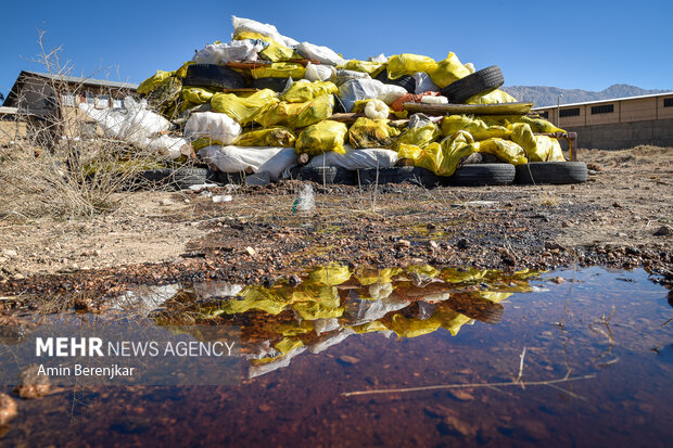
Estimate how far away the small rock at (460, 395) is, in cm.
91.1
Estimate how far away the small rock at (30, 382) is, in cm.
96.7
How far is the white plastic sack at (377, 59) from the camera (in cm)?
713.9
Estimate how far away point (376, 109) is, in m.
5.66
